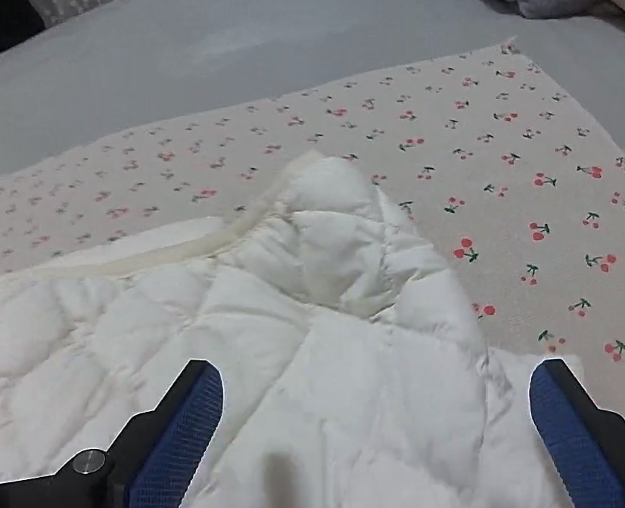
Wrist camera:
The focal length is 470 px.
camera to the spot at (130,315) distance pls
(a) 0.182 m
(b) 0.295 m
(c) 0.478 m
(d) 0.112 m
Answer: (a) 0.182 m
the depth at the spot at (533,283)?
(a) 0.200 m
(b) 0.359 m
Answer: (a) 0.200 m
Guess how far the spot at (244,452) is from the lens.
(a) 0.143 m
(b) 0.244 m
Answer: (a) 0.143 m
What's the depth of the spot at (561,341) in this frame?
(a) 0.177 m
(b) 0.102 m
Answer: (a) 0.177 m
What's the depth to the spot at (54,152)?
(a) 0.743 m
(b) 0.404 m
(c) 1.368 m
(d) 0.219 m
Answer: (b) 0.404 m
In this picture, how far from the camera is the spot at (599,429)?
(a) 0.075 m
(b) 0.154 m
(c) 0.036 m
(d) 0.017 m
Answer: (a) 0.075 m
